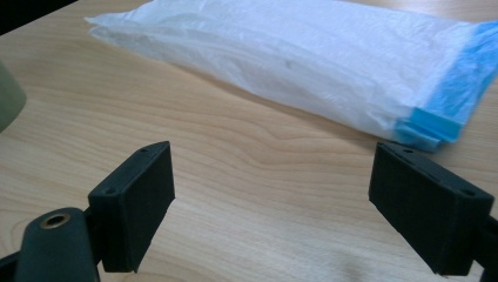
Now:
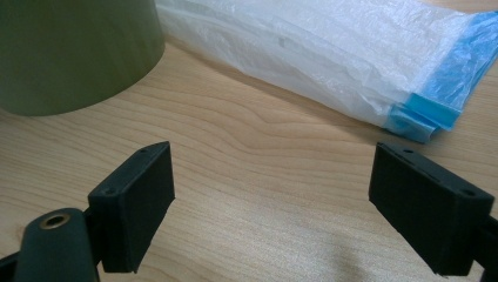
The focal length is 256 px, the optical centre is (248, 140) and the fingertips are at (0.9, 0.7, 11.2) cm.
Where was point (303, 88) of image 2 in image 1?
[312, 106]
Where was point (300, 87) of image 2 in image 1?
[308, 106]
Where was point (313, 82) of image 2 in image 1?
[320, 101]
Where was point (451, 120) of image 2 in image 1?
[455, 131]
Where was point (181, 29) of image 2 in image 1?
[193, 57]
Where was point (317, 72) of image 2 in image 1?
[324, 91]
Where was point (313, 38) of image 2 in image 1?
[317, 59]
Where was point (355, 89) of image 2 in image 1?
[360, 106]
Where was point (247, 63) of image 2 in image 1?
[258, 85]
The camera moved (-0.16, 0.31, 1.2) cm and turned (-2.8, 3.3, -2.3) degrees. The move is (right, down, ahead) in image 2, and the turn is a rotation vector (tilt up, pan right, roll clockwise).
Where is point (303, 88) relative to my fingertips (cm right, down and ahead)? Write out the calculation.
Same point in image 1: (312, 106)
Lens distortion: small
With the camera's turn undone = (312, 106) rotated by (2.8, -3.3, 2.3) degrees = (299, 96)
Shift in y = 96 − 88 = 8 px, too small to triangulate
Estimated depth ≈ 18.7 cm
Right of the camera = (x − centre x) × depth / focal length = (303 − 248) × 18.7 / 256 = 4.0 cm
Down from the camera = (y − centre y) × depth / focal length = (88 − 140) × 18.7 / 256 = -3.8 cm
From the fingertips = (right, down, depth) − fingertips = (4.0, -3.8, 18.7) − (0.9, 0.7, 11.2) = (3.1, -4.5, 7.5) cm
Is that point where the fingertips would close? no
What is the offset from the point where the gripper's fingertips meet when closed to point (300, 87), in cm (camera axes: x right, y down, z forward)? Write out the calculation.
Same point in image 1: (308, 106)
Lens distortion: small
With the camera's turn undone = (308, 106) rotated by (2.8, -3.3, 2.3) degrees = (295, 96)
Shift in y = 96 − 87 = 9 px, too small to triangulate
Estimated depth ≈ 18.9 cm
Right of the camera = (x − centre x) × depth / focal length = (300 − 248) × 18.9 / 256 = 3.8 cm
Down from the camera = (y − centre y) × depth / focal length = (87 − 140) × 18.9 / 256 = -3.9 cm
From the fingertips = (right, down, depth) − fingertips = (3.8, -3.9, 18.9) − (0.9, 0.7, 11.2) = (2.9, -4.6, 7.7) cm
Is that point where the fingertips would close? no
